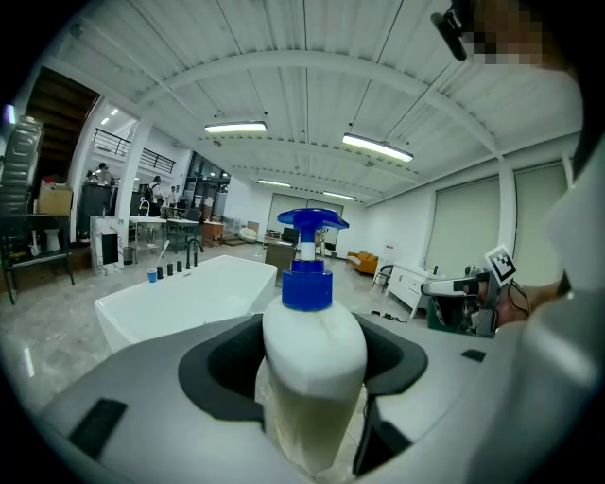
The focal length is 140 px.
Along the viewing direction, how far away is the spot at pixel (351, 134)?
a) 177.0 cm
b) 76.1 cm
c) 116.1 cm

a) 177.0 cm

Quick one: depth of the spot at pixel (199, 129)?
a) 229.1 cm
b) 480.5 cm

a) 229.1 cm

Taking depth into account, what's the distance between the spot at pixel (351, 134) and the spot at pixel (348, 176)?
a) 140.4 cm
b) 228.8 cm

b) 228.8 cm

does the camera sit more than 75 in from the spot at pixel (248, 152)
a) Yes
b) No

a) Yes

